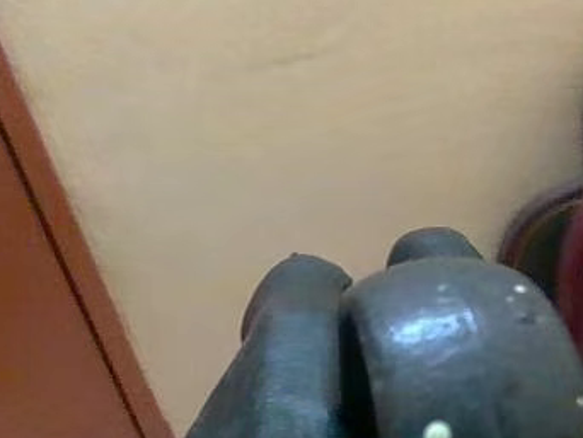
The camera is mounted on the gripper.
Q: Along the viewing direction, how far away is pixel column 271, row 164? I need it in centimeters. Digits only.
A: 70.6
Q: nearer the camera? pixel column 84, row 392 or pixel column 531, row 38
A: pixel column 531, row 38
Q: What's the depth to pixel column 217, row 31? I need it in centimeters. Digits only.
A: 65.1
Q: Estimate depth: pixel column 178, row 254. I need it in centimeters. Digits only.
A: 75.3
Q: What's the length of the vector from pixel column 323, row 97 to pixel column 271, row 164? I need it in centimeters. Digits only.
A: 8.5
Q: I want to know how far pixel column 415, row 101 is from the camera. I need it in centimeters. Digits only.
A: 67.7
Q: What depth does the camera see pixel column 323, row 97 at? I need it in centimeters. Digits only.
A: 67.6
